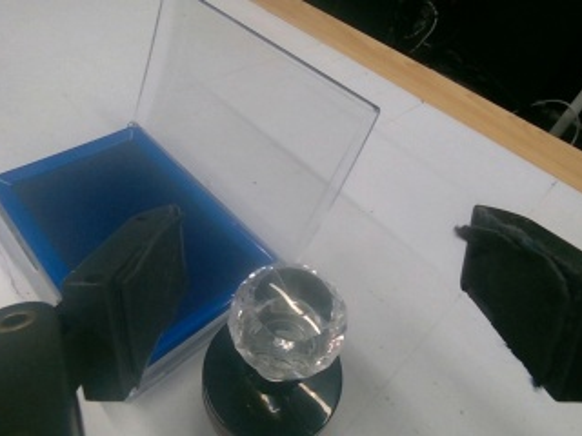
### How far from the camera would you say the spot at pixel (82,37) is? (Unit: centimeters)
Measured from the camera, the spot at pixel (82,37) is 33.1 cm away.

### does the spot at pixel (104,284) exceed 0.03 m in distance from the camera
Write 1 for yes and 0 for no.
1

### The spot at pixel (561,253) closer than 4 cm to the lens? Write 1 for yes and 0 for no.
0

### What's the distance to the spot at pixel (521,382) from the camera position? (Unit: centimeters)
From the viewpoint of this photo, the spot at pixel (521,382) is 18.1 cm away.

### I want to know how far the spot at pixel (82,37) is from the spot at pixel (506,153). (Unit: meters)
Measured in 3D, the distance from the spot at pixel (82,37) to the spot at pixel (506,153) is 0.359 m.

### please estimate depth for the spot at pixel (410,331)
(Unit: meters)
The distance between the lens and the spot at pixel (410,331) is 0.190 m.

